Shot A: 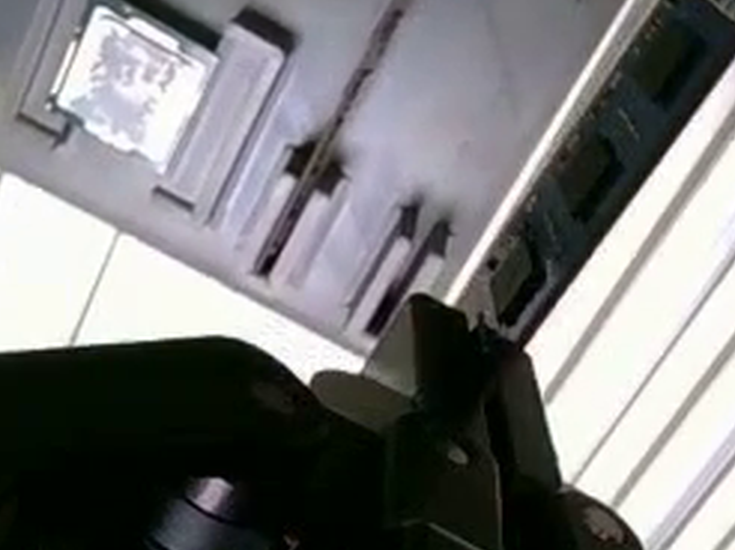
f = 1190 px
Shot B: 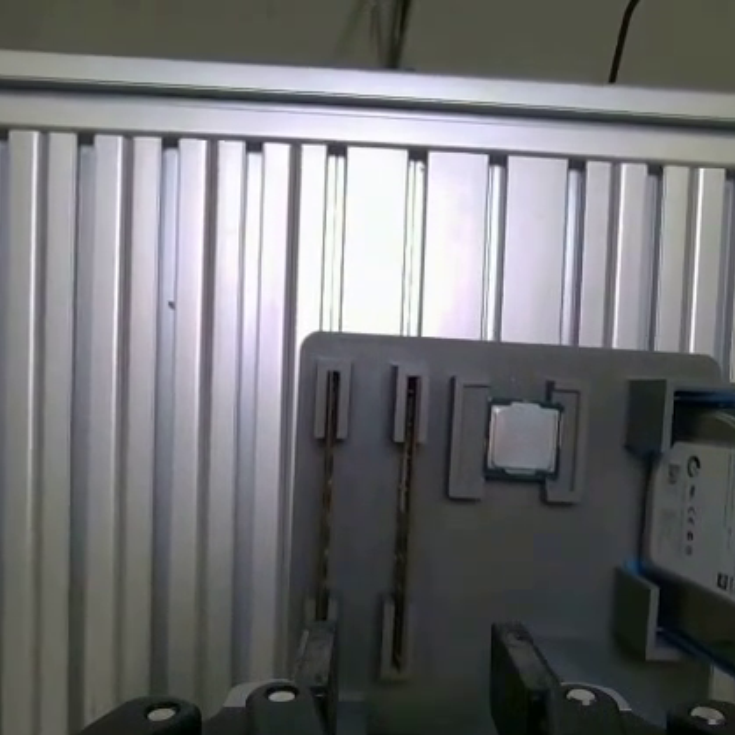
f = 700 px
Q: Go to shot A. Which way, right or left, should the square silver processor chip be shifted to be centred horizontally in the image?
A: right
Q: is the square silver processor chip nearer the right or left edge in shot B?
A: right
